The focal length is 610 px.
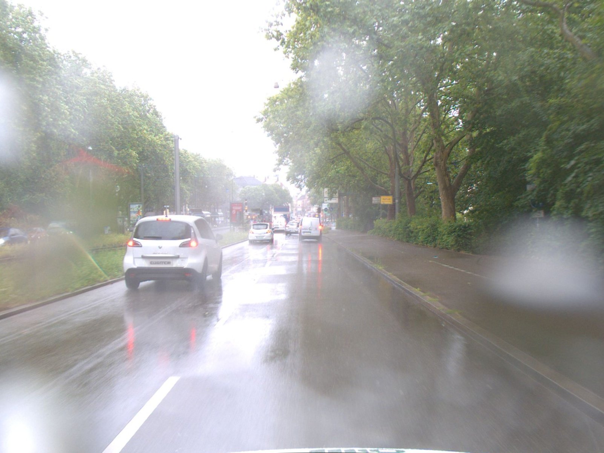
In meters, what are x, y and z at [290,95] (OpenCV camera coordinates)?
(-0.74, -8.43, 41.18)

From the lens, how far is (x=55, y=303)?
1186cm

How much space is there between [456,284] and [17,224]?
64265 millimetres

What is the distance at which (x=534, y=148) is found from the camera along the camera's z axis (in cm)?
1996

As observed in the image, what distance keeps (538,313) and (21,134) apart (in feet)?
117

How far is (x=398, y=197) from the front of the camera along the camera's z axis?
46.5 m

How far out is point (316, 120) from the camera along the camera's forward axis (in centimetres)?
3494

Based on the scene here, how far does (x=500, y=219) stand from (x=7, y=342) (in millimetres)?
27166

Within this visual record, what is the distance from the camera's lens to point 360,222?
72.9 metres

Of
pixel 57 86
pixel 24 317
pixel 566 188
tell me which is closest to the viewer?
pixel 24 317

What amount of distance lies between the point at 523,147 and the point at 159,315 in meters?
13.9

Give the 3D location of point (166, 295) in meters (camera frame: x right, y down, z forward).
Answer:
(-2.89, 1.39, 13.17)

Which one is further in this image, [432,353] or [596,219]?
[596,219]

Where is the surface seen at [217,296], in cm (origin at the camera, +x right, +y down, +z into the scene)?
(-182, 145, 1320)

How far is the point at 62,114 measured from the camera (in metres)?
48.9

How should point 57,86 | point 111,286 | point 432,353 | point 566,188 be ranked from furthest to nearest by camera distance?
point 57,86 → point 566,188 → point 111,286 → point 432,353

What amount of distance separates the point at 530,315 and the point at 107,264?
430 inches

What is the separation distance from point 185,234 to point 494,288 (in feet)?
22.2

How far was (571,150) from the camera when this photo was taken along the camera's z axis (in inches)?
632

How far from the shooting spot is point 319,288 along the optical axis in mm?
78461

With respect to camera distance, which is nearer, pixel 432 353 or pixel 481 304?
pixel 432 353

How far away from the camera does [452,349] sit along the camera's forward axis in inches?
301
